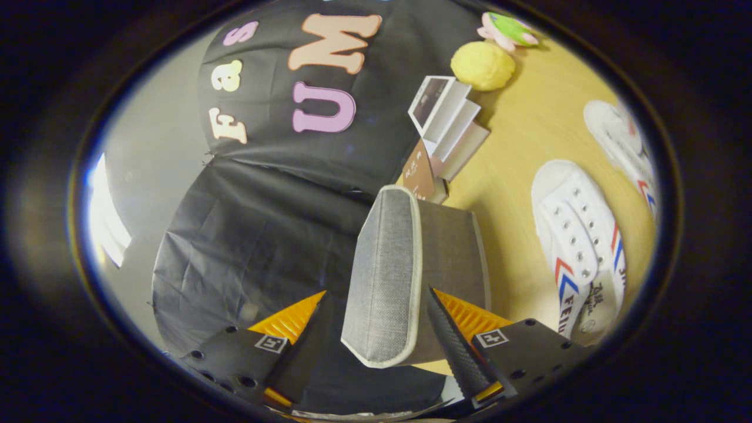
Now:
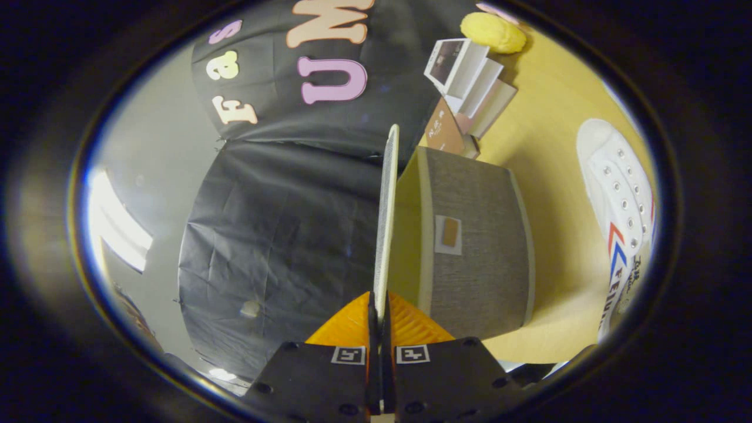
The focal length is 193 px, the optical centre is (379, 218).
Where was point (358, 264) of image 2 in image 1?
[329, 293]
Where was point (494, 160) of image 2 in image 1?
[458, 205]
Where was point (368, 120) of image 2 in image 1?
[352, 153]
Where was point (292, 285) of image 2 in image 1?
[263, 308]
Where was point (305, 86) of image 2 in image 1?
[297, 112]
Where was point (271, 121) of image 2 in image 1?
[259, 143]
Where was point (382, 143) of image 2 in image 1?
[361, 178]
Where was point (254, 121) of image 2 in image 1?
[243, 141]
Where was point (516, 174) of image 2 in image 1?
[477, 217]
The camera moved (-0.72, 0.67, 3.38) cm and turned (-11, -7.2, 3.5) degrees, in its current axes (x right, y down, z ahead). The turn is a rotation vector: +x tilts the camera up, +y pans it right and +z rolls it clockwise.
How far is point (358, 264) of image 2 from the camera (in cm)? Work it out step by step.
Same point in image 1: (329, 293)
Lens distortion: too large to triangulate
Depth: about 86.5 cm
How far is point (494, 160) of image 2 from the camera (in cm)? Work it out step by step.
Same point in image 1: (458, 205)
Lens distortion: too large to triangulate
Depth: about 31.0 cm
